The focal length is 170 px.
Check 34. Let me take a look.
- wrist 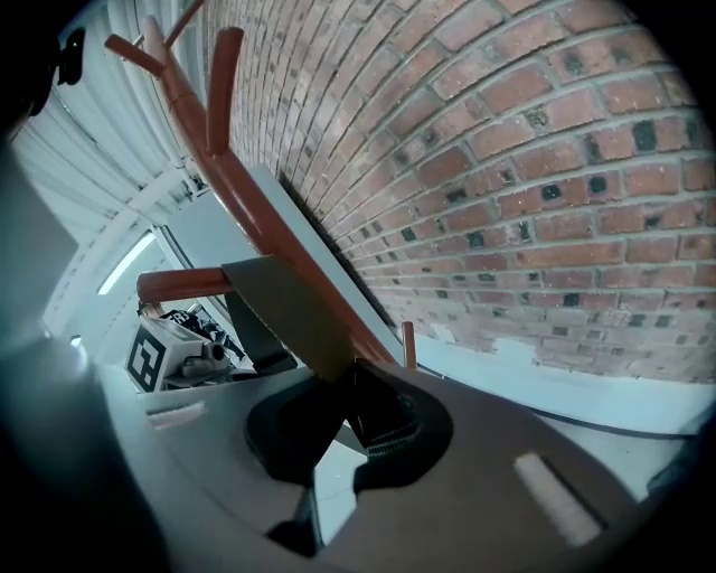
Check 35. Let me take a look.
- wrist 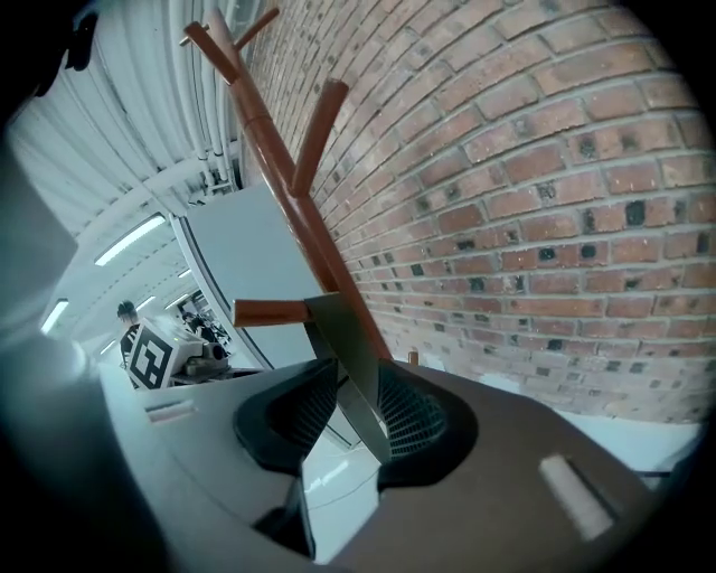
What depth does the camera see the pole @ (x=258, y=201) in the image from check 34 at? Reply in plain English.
Roughly 10.6cm from the viewpoint.
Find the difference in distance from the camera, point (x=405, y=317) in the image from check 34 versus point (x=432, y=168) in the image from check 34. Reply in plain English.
Close to 55.2cm.
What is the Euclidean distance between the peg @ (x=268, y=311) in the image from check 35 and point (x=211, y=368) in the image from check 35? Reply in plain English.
It comes to 13.8cm.
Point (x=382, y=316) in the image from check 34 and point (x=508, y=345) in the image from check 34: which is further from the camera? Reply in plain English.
Point (x=382, y=316) in the image from check 34 is deeper.
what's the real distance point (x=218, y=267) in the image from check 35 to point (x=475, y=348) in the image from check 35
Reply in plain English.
Estimated: 95.3cm.
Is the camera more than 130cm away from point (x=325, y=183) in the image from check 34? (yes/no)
no
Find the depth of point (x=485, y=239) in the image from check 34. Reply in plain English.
I'd estimate 30.6cm.
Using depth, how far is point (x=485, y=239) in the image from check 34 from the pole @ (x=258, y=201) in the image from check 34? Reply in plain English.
Close to 40.2cm.
